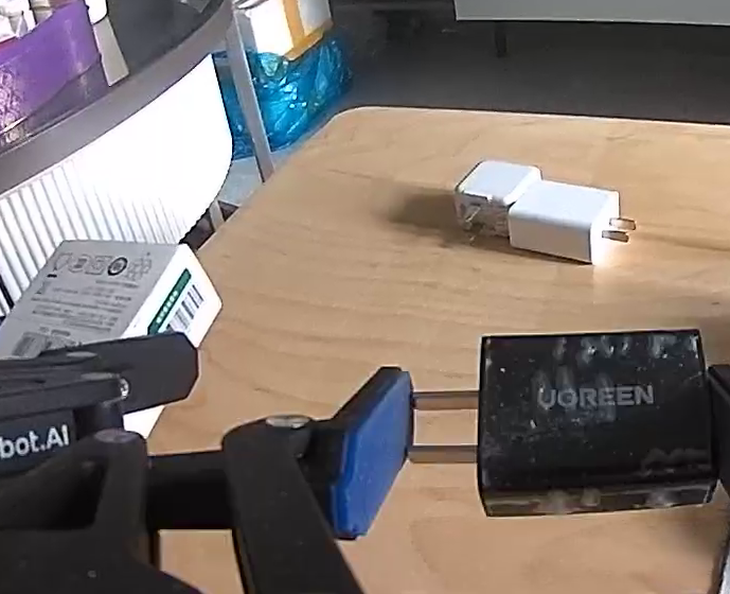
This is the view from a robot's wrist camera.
Roughly how far is the spot at (527, 317) from the spot at (322, 194) in the actual scene?
Approx. 19 cm.
How far from the spot at (397, 545) is the spot at (477, 63)?
Approx. 137 cm.
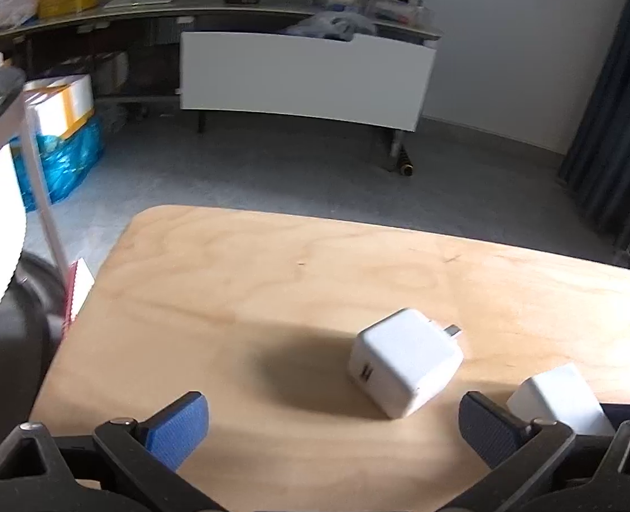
Roughly how far is the spot at (402, 246) from the spot at (333, 211) in the actual scene?
Approx. 66 cm.
How far from the spot at (385, 53) is the spot at (325, 400)?
Approx. 81 cm.
